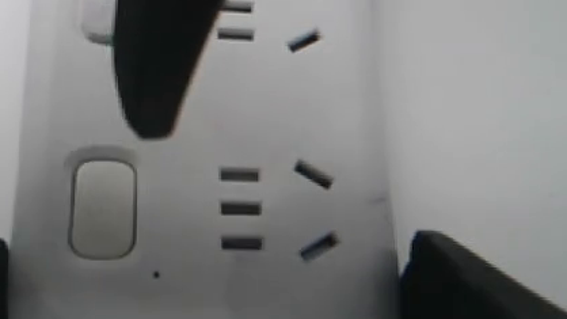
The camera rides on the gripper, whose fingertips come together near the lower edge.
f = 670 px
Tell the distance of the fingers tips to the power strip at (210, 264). about 0.9cm
